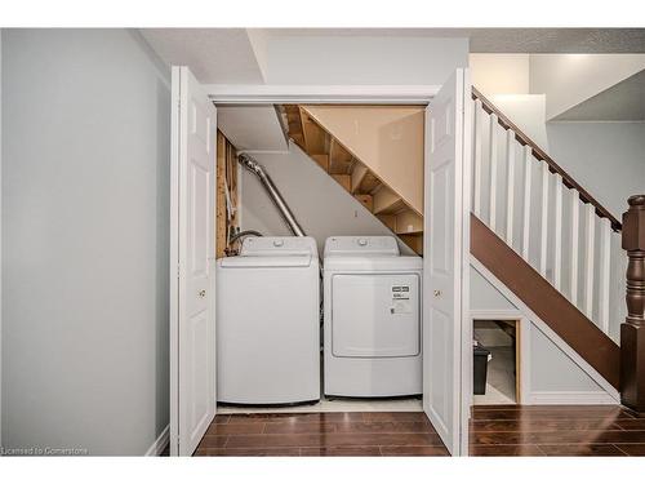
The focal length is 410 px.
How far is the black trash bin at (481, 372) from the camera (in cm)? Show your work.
Edges: (482, 345), (481, 395)
Physical span ≈ 32.5 cm
Span in the image = sqrt((482 - 481)^2 + (395 - 345)^2) = 50 px
Depth = focal length * physical span / span in the image = 410 * 32.5 / 50 = 266.5 cm
